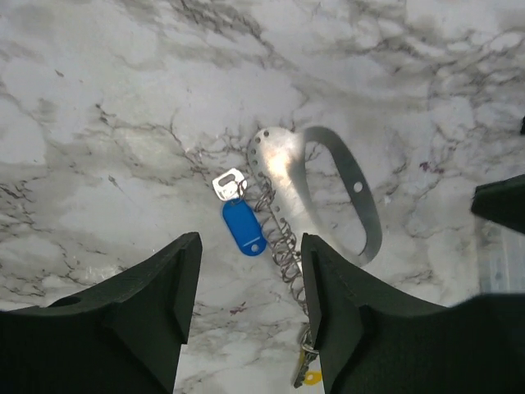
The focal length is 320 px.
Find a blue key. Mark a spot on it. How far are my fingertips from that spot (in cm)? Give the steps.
Where the fingertips would meet: at (250, 241), depth ≈ 14.9 cm
Blue key: at (241, 221), depth ≈ 25.0 cm
Forward = object depth − fingertip depth = 25.0 − 14.9 = 10.1 cm
Right of the fingertips ≈ -1.2 cm
Down from the fingertips ≈ -0.3 cm
Total distance = √(forward² + right² + down²) = √(10.1² + (-1.2)² + (-0.3)²) = 10.2 cm
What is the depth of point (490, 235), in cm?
29.1
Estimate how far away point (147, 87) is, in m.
0.237
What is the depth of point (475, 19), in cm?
28.2
